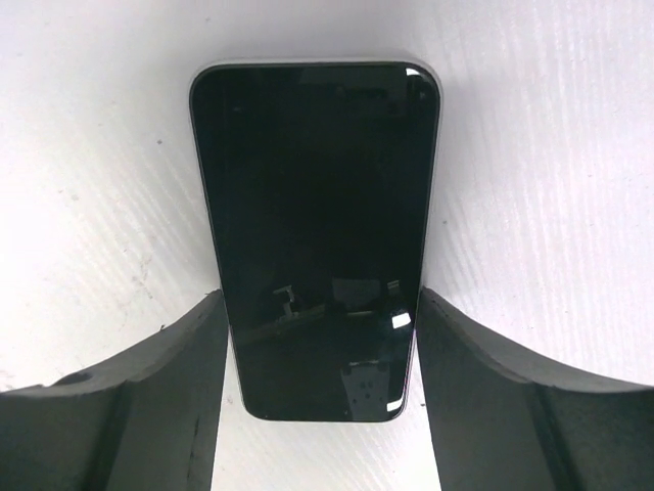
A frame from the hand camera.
(1) Tell me: pixel 62,455 or pixel 149,293, which is nearer the camera?
Solution: pixel 62,455
(2) From where this photo was taken, how far away is pixel 113,122? Answer in centimeters.
Solution: about 12.8 cm
(3) What's the distance from my viewpoint to pixel 236,32? Answer in centimeters.
Solution: about 11.3 cm
(4) Check if pixel 508,260 is closer to camera than pixel 535,20. True or false?
Solution: false
(5) Would you say pixel 578,353 sits under 9 cm away from the camera? True or false?
Solution: false
(6) How far is pixel 113,122 to pixel 236,32? Answer in centimeters.
Solution: about 5.0 cm
